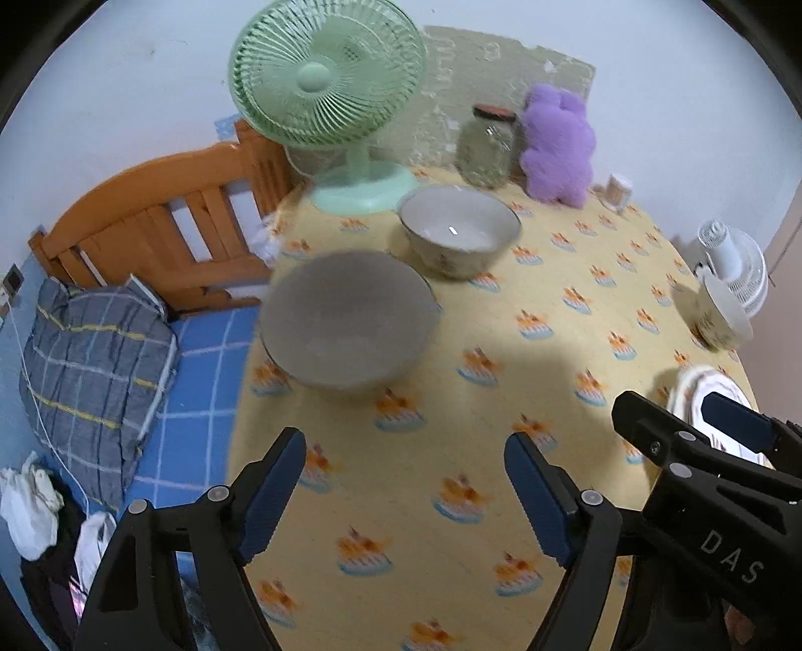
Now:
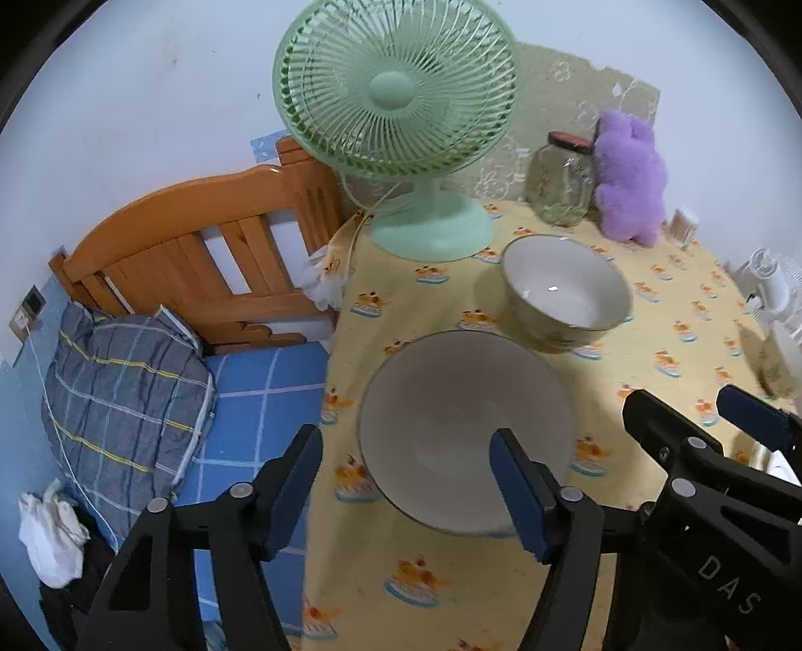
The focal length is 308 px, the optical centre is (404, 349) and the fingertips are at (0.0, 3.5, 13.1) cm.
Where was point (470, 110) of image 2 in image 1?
[379, 89]
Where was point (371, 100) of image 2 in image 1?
[298, 86]
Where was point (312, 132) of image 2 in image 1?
[258, 113]
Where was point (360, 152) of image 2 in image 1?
[293, 127]
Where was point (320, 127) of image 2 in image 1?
[263, 109]
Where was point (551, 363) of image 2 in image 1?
[446, 290]
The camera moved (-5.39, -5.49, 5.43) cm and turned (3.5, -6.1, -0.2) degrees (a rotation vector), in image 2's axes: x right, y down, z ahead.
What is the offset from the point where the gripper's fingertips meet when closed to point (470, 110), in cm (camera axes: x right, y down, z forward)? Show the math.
Same point in image 1: (379, 89)
Lens distortion: too large to triangulate
Depth: about 18.6 cm
Right of the camera: about 5.3 cm
Down from the camera: about -19.0 cm
Offset = (right, down, depth) - fingertips = (5.3, -19.0, 18.6) - (0.0, 3.5, 13.1) = (5.3, -22.5, 5.5) cm
Would closing now pinch that exact spot? no
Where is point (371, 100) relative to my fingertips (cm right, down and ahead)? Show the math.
Same point in image 1: (298, 86)
Lens distortion: too large to triangulate
Depth: about 17.9 cm
Right of the camera: about -2.5 cm
Down from the camera: about -19.2 cm
Offset = (right, down, depth) - fingertips = (-2.5, -19.2, 17.9) - (0.0, 3.5, 13.1) = (-2.5, -22.7, 4.8) cm
Would closing now pinch that exact spot? no
